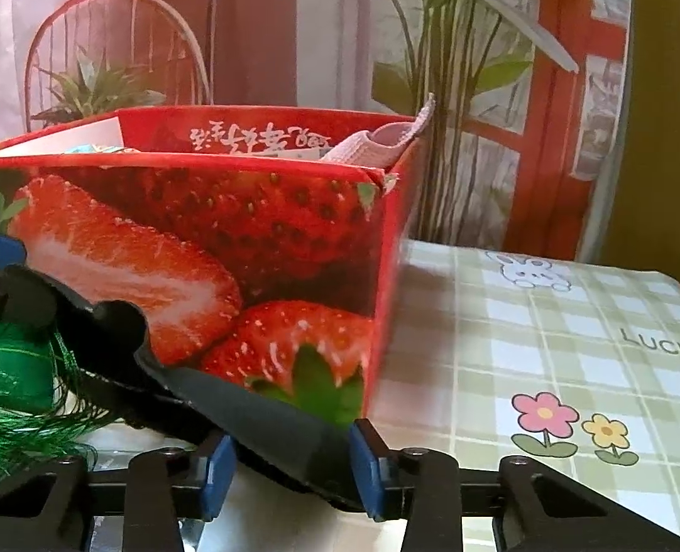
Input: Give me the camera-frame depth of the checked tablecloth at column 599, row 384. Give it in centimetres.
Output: It's roughly 27.2 centimetres from the lens.
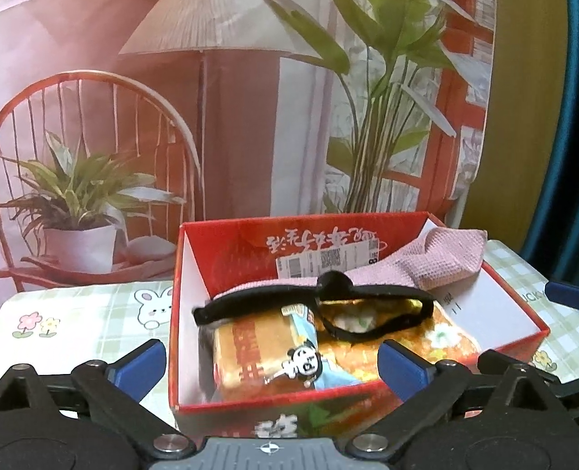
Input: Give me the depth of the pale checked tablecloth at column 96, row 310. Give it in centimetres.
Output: It's roughly 39.0 centimetres from the lens.
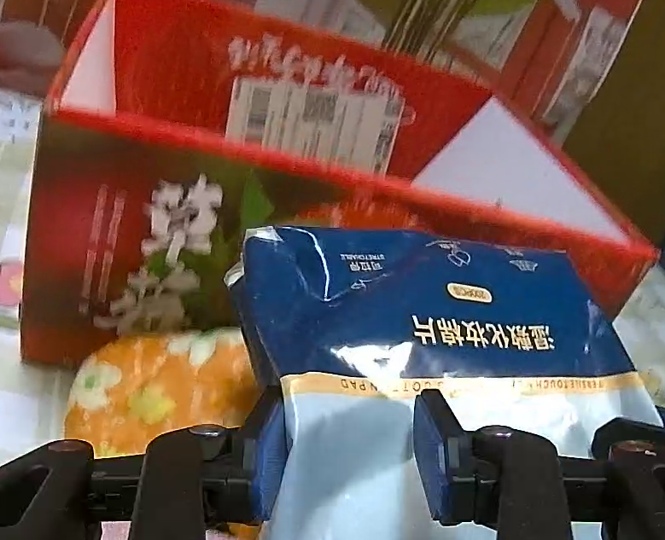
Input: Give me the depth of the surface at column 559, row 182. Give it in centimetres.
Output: It's roughly 37.9 centimetres from the lens.
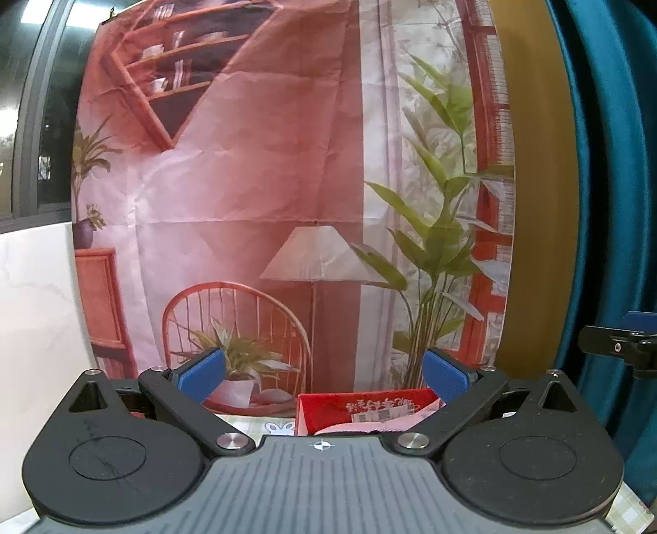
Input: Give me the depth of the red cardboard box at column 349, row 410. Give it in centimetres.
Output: It's roughly 55.0 centimetres from the lens.
